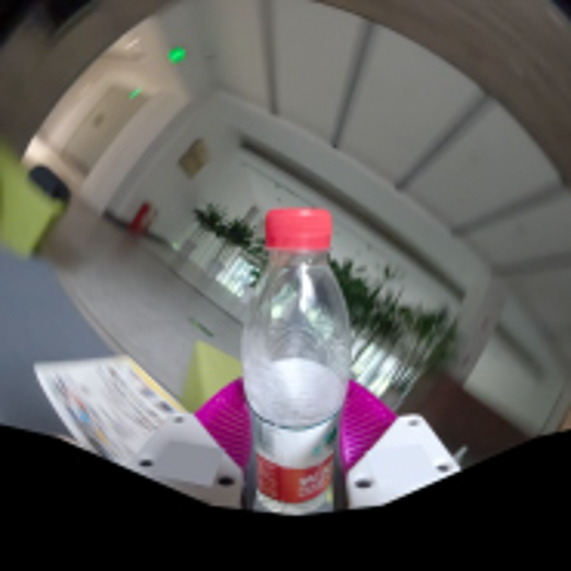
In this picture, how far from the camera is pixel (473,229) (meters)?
3.24 m.
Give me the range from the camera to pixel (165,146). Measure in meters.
3.97 m.
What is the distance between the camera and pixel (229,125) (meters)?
5.04 m.
